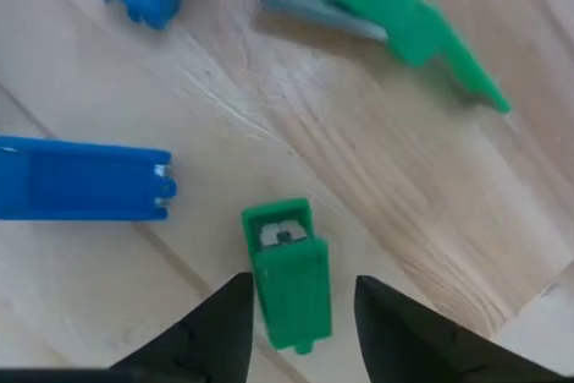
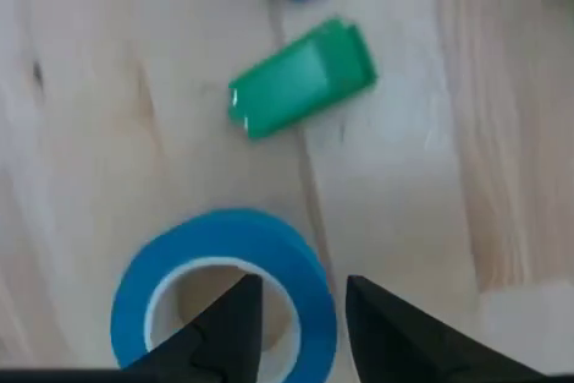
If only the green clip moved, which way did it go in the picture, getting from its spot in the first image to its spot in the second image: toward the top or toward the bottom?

toward the top

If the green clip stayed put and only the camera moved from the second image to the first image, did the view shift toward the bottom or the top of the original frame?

the top

